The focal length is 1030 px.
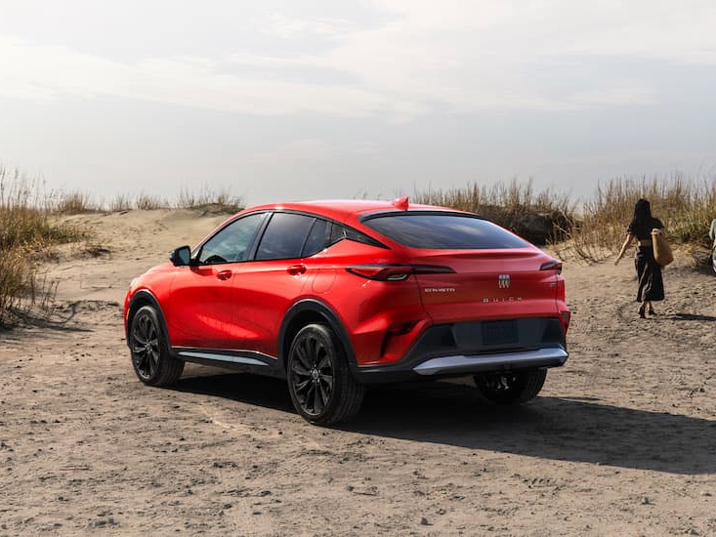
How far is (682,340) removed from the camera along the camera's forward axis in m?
14.6

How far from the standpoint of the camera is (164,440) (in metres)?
7.87

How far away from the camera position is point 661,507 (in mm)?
6089

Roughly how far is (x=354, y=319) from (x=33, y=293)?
10584mm

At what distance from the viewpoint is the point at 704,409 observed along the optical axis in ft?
30.8

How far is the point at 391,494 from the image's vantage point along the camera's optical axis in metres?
6.29

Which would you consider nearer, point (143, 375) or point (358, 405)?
point (358, 405)

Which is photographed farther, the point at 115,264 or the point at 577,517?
the point at 115,264

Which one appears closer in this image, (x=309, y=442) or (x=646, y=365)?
(x=309, y=442)

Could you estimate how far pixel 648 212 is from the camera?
16.9 metres

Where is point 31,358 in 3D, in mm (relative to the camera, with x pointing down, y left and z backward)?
(1128, 4069, -12984)

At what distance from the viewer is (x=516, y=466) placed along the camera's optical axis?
706 centimetres

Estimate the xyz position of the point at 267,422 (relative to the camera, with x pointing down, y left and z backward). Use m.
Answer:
(1.27, 0.75, -8.54)

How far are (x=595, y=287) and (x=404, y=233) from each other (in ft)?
42.5

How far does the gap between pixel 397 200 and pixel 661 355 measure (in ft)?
19.8

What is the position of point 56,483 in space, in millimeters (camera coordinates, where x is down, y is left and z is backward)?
(1371, 1919, -6612)

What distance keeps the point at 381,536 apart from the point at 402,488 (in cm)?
102

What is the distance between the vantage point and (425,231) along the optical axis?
7970mm

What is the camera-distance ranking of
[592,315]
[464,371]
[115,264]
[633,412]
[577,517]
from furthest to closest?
[115,264] > [592,315] > [633,412] > [464,371] > [577,517]

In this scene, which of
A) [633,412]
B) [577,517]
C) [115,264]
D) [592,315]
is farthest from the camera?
[115,264]

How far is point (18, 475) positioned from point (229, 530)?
80.6 inches

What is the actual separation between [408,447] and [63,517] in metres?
2.73

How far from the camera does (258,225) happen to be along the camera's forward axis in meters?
9.16
